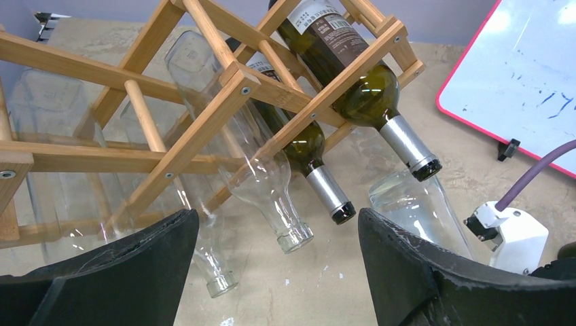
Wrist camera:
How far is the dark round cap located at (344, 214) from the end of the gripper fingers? 20 cm.
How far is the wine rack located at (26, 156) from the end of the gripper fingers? 15 cm.
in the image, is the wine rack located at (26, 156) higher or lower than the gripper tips Higher.
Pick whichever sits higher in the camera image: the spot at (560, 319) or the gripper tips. The gripper tips.
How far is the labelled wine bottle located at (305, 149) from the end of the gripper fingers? 21 cm.
